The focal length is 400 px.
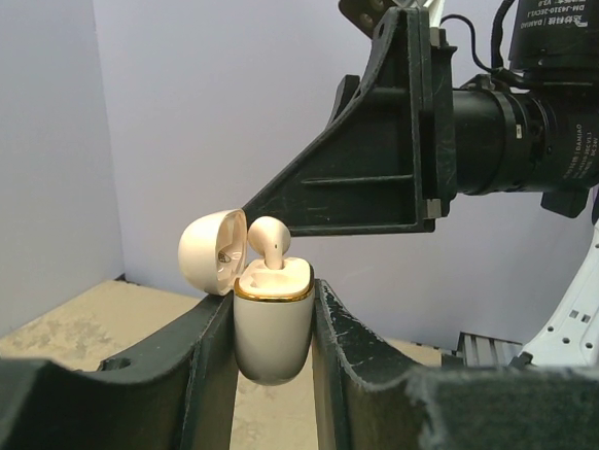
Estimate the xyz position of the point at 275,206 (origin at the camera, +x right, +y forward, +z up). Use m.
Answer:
(-0.011, 0.181, 0.008)

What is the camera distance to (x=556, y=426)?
0.031 m

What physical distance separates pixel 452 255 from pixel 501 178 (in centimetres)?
49.2

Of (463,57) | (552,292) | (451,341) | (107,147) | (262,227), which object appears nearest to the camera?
(262,227)

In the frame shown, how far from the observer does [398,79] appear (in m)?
0.183

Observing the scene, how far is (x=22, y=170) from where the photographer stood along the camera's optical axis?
662 millimetres

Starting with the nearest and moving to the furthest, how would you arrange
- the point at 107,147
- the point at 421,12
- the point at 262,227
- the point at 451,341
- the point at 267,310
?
the point at 267,310, the point at 262,227, the point at 421,12, the point at 451,341, the point at 107,147

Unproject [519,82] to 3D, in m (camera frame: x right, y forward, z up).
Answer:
(0.120, 0.218, 0.078)

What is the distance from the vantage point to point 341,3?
0.239 meters

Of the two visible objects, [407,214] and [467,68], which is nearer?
[407,214]

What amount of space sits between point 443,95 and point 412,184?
0.047 m

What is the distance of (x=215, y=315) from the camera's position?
104 millimetres

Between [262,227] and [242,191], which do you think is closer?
[262,227]

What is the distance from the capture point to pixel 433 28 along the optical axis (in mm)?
179

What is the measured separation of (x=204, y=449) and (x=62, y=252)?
80.5 cm

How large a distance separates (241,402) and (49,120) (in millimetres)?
577

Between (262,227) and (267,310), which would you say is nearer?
(267,310)

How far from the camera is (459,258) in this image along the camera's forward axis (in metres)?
0.671

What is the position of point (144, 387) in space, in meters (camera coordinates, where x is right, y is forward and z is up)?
(-0.019, 0.050, -0.020)

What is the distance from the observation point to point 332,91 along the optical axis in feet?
2.149

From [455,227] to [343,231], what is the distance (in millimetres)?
533

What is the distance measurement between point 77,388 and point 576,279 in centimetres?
48.9

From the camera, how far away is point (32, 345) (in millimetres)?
645
